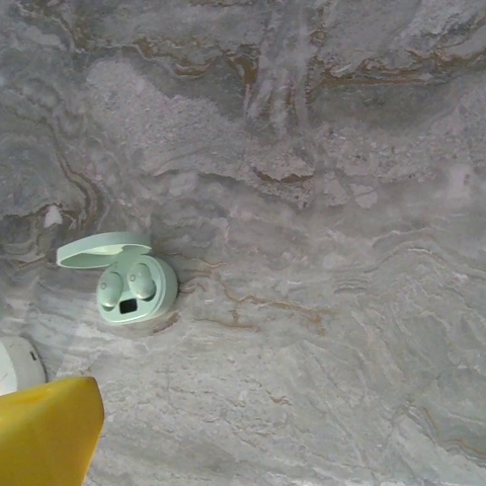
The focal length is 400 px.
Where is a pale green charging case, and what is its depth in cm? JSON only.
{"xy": [112, 247], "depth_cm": 22.7}
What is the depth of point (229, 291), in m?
0.238
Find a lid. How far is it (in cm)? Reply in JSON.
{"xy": [92, 252], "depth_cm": 23.0}
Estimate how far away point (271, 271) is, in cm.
22.7
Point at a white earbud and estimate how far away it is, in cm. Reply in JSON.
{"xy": [142, 286], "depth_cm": 23.9}
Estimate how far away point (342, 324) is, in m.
0.206
